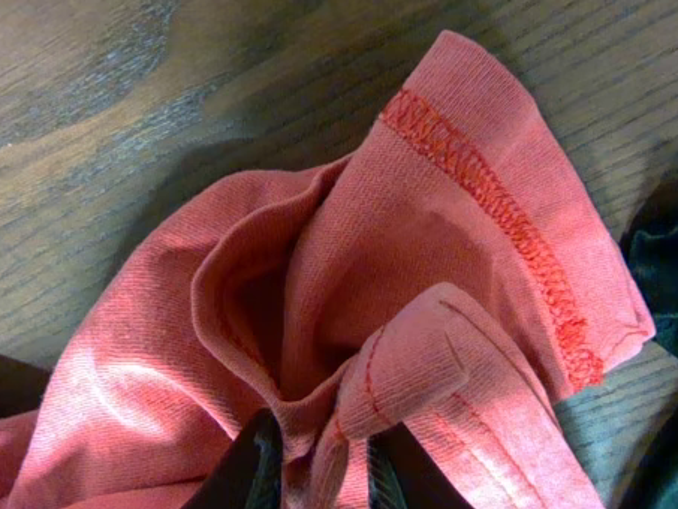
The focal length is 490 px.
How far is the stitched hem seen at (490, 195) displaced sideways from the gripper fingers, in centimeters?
right 3.4 centimeters
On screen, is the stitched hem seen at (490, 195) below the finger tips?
no
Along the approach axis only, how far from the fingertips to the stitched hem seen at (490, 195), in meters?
about 0.024 meters
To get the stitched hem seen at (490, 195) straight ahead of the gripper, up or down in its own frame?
up
